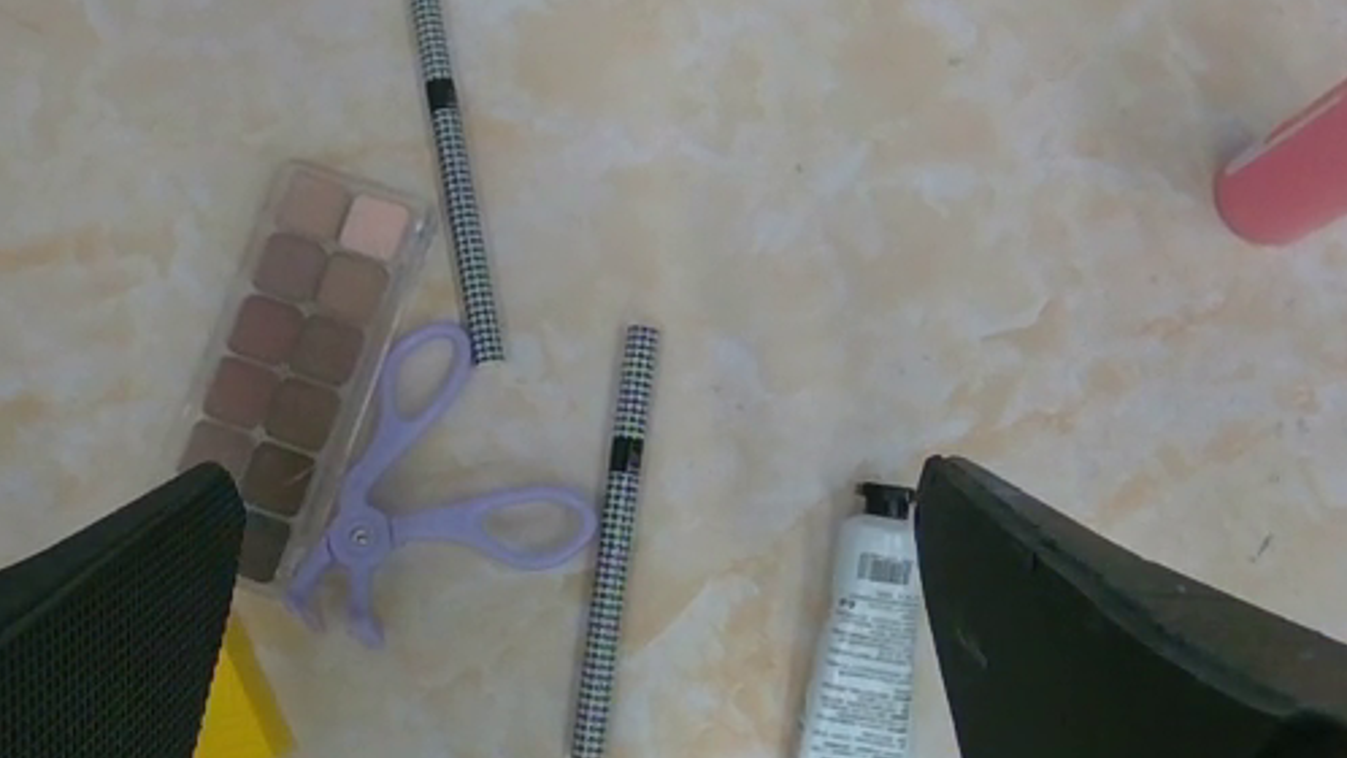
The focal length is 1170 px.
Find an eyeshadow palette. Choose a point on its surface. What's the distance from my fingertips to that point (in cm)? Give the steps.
Where the fingertips would meet: at (576, 488), depth: about 14.9 cm
Eyeshadow palette: at (339, 247), depth: about 37.1 cm
Forward = object depth - fingertip depth = 37.1 - 14.9 = 22.2 cm
Right of the fingertips: about -7.5 cm
Down from the fingertips: about -4.7 cm
Straight-line distance = sqrt(forward^2 + right^2 + down^2) = sqrt(22.2^2 + (-7.5)^2 + (-4.7)^2) = 23.9 cm
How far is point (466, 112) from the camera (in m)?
0.38
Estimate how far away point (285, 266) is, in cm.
37.0
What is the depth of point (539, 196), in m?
0.38
